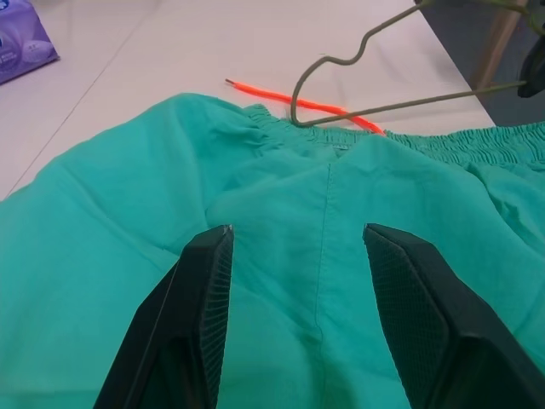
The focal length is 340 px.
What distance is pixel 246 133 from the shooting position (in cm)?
22.7

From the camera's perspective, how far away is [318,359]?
140 mm

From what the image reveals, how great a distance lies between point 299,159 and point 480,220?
99 mm

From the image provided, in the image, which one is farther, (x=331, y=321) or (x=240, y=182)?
(x=240, y=182)

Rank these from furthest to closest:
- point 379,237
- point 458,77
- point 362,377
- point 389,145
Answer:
point 458,77, point 389,145, point 362,377, point 379,237

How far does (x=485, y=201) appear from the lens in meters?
0.154

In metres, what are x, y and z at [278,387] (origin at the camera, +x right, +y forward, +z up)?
(0.003, 0.132, -0.072)

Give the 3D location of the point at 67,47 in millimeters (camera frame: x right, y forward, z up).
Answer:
(-234, 379, 182)

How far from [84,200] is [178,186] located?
5.0 cm

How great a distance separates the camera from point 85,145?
20.1 centimetres

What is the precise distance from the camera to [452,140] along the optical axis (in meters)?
0.246

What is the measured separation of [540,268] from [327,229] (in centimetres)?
9.0

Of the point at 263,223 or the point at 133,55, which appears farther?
the point at 133,55

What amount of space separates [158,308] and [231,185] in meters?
0.147

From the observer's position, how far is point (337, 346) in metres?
0.144

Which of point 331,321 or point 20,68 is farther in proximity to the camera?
point 20,68

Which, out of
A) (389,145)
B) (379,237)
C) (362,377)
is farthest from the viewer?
(389,145)

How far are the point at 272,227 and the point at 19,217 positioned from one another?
128 mm

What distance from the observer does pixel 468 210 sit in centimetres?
15.3

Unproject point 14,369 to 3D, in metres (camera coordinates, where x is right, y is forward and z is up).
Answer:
(-0.104, 0.133, -0.066)

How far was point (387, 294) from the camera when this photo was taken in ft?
0.280

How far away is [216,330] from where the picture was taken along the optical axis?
7.4cm

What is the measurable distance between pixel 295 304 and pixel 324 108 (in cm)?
18.8
